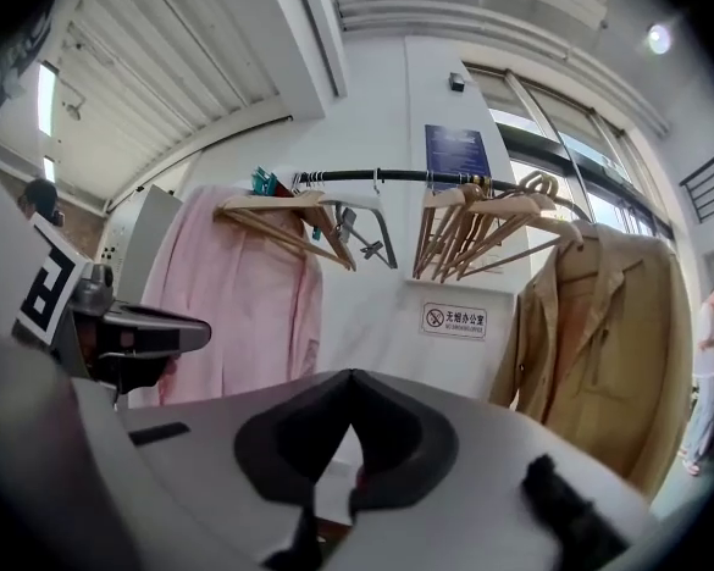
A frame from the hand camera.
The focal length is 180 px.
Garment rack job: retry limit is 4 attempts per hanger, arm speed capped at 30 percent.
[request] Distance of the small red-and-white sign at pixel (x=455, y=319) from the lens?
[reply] 63.3 cm
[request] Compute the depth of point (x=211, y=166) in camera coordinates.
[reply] 110.6 cm
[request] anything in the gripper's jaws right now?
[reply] No, nothing
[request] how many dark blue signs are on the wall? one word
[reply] One
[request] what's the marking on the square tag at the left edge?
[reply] Black-and-white blocky pattern
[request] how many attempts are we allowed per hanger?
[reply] We're allowed 4 attempts per hanger.
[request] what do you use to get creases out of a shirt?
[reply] An iron or steamer
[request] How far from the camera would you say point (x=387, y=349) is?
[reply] 65.5 cm
